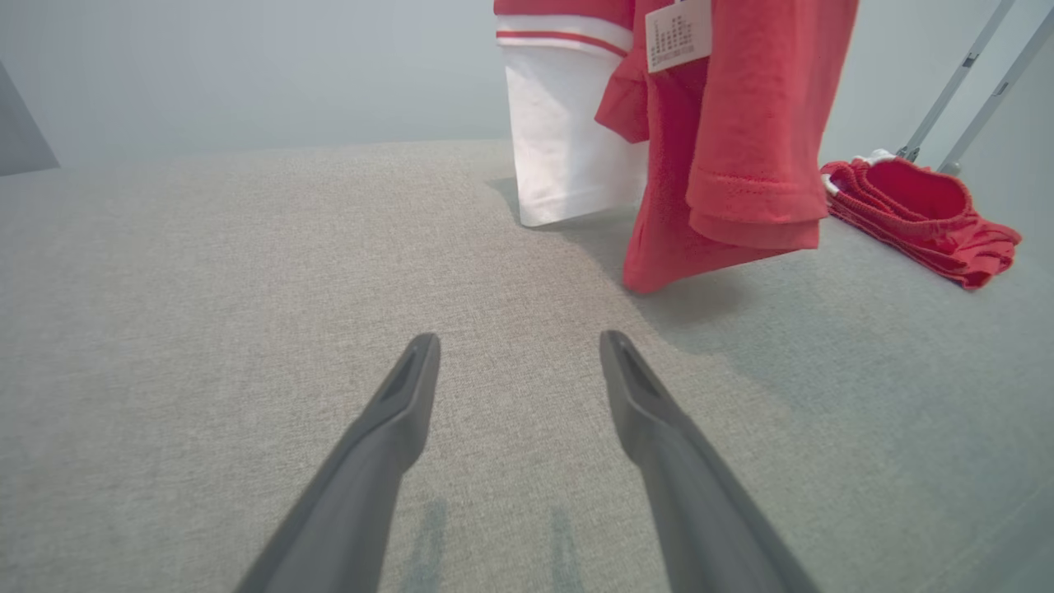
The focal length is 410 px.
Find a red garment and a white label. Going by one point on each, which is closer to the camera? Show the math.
Red garment: pixel (906, 203), depth: about 33.6 cm
White label: pixel (678, 31), depth: about 17.3 cm
Depths: 17.3 < 33.6
Answer: white label
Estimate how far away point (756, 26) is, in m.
0.142
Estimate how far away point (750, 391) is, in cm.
20.6
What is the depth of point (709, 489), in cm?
6.2
